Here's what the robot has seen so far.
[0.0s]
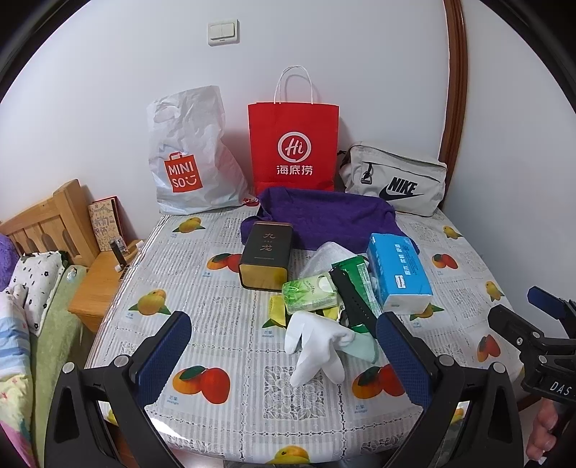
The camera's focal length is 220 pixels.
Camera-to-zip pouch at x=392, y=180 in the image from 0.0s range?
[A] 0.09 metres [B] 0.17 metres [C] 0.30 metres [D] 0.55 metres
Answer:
D
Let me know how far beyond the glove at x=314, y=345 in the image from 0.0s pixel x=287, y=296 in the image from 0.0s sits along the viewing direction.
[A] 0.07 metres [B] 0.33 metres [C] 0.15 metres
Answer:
A
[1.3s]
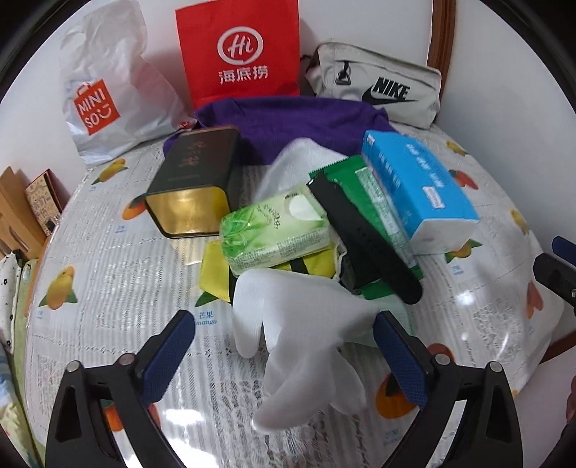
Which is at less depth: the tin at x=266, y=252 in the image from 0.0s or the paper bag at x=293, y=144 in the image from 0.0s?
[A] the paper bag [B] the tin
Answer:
B
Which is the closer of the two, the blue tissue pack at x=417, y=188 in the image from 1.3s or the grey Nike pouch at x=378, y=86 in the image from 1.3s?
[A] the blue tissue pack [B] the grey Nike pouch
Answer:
A
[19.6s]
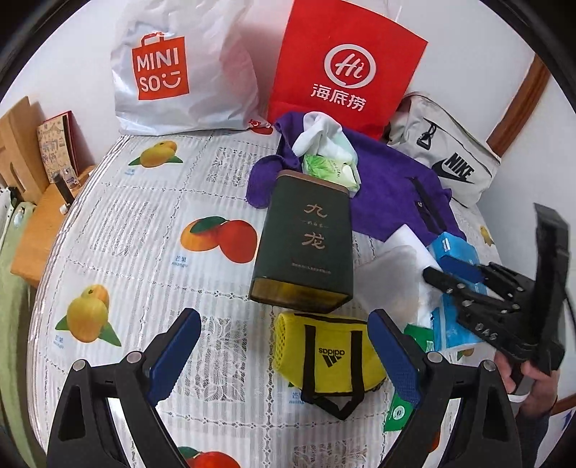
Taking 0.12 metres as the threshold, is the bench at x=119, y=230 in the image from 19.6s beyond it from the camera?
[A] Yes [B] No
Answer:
A
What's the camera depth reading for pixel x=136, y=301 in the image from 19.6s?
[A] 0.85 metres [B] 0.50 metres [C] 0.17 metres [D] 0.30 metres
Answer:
C
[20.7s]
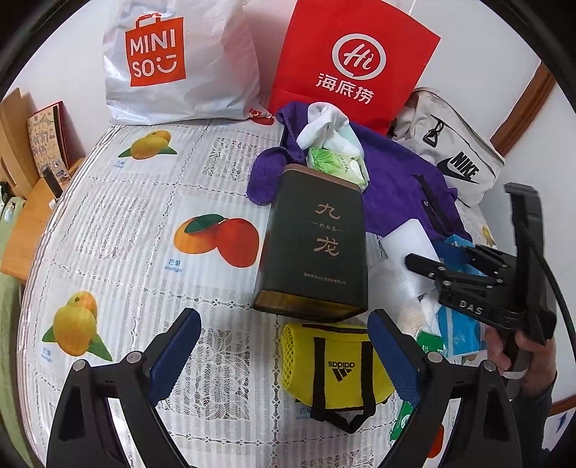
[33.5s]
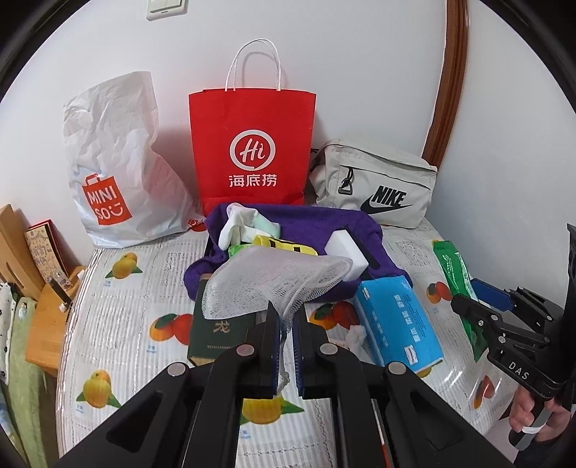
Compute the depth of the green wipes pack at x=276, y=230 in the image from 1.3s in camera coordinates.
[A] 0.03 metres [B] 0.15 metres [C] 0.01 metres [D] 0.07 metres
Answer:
B
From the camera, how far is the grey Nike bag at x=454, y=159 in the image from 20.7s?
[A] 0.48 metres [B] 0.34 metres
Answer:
B
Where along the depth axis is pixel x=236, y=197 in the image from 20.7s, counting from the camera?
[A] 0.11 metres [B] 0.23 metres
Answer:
B
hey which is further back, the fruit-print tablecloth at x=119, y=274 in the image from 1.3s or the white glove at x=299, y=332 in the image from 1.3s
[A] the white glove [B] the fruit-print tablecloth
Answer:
B
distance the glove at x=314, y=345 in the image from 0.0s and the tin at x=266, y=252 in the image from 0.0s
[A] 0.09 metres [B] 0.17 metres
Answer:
B
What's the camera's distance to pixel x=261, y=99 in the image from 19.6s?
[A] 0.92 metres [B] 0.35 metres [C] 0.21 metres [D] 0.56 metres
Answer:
B
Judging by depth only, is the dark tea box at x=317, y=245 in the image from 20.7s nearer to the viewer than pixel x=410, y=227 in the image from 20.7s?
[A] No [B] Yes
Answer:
B
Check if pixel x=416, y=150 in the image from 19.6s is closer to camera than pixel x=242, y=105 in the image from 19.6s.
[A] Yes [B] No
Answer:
B
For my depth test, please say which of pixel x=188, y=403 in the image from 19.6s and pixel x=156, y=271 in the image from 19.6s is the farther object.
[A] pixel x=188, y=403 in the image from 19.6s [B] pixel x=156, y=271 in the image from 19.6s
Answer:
B
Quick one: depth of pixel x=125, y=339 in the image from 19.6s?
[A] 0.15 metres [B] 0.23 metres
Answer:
A
